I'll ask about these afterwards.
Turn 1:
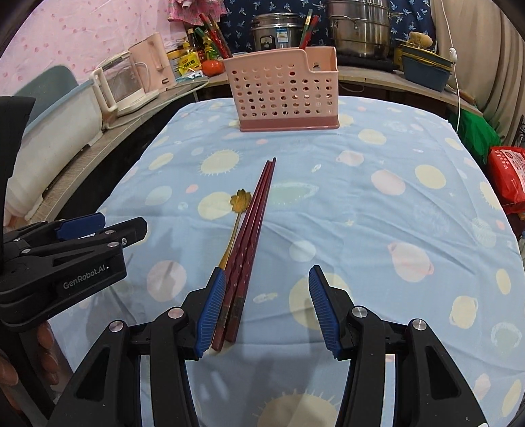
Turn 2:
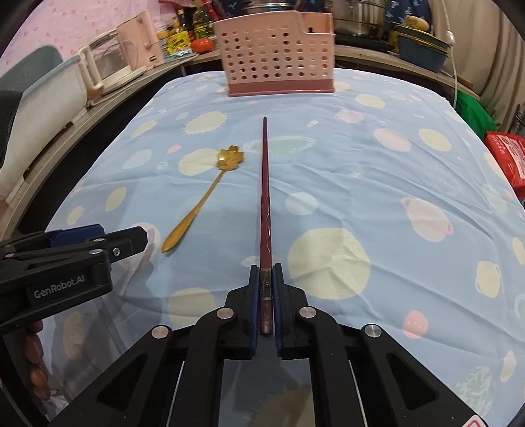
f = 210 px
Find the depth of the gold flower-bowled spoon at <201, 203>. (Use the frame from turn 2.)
Roughly 174 mm
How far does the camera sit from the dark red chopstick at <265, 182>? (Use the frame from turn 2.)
Roughly 173 mm
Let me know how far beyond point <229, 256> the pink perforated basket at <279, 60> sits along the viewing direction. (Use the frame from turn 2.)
Roughly 127 mm
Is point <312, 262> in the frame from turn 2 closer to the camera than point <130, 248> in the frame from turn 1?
Yes
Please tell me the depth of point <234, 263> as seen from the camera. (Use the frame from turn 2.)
Roughly 135 mm
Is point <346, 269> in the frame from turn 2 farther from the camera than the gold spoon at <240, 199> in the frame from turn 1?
No
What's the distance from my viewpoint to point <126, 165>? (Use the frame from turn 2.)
Roughly 241 mm
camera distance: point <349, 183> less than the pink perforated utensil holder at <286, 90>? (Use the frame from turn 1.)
Yes
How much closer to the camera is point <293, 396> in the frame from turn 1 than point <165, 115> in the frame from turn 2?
224 mm
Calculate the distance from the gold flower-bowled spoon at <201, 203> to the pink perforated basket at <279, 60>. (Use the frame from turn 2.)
Roughly 261 mm
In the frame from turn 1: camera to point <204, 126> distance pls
Roughly 438 mm
